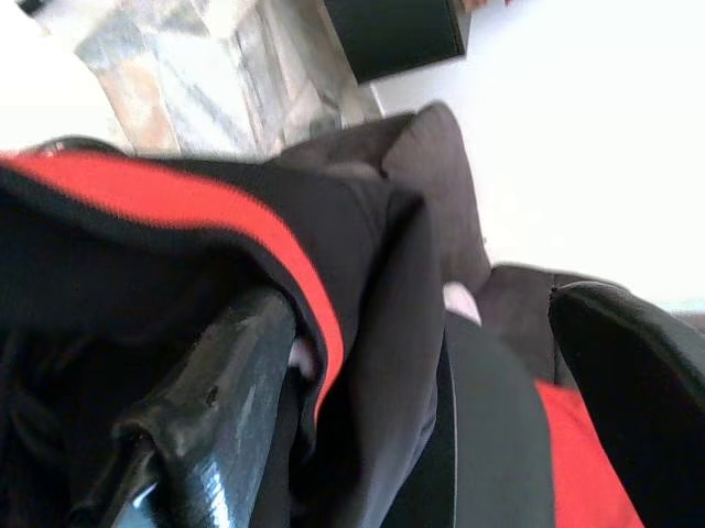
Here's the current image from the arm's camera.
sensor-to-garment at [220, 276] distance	9.5 centimetres.
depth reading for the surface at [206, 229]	8.6 centimetres.
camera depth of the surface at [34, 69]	71.5 centimetres.
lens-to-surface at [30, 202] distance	7.8 centimetres.
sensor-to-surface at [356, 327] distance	13.3 centimetres.
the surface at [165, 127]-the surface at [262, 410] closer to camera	The surface at [262, 410].
